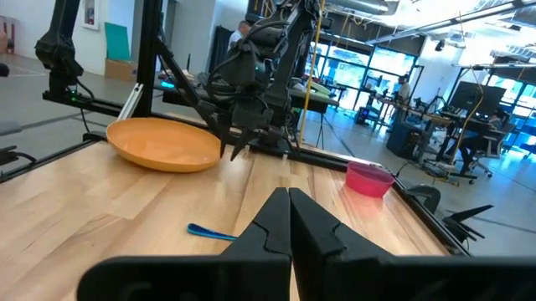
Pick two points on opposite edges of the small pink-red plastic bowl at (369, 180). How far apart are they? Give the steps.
Physical size ~ 10.2 cm
Edge pixels: (347, 173), (389, 187)
Apparent size = sqrt((389 - 347)**2 + (187 - 173)**2) = 44 px
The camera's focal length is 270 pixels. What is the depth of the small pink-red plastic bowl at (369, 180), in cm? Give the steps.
Distance = focal length * physical size / apparent size = 270 * 10.2 / 44 = 62.6 cm
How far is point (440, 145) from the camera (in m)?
4.366
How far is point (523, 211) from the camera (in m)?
3.598
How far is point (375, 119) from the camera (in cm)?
553.0
